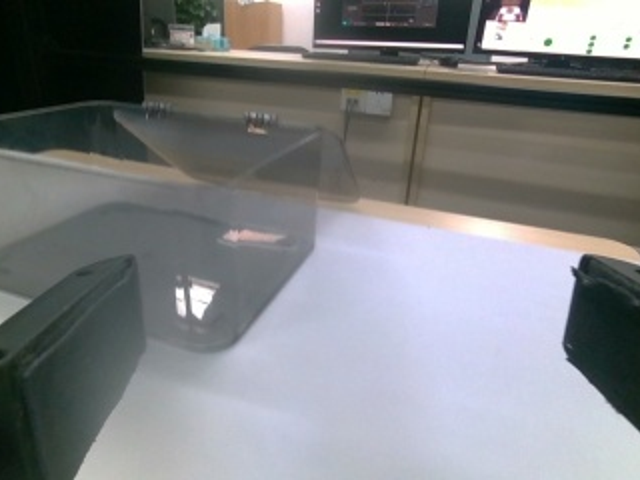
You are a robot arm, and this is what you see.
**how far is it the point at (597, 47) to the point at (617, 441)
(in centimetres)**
It comes to 163.7 centimetres.

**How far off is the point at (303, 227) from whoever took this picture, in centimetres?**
Maybe 32.2 centimetres.

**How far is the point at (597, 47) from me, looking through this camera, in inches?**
Looks like 56.7 inches.

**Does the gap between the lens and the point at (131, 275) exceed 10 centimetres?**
No.

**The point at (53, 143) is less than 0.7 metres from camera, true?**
Yes.

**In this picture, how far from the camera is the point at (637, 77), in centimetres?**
Estimated at 134.2 centimetres.

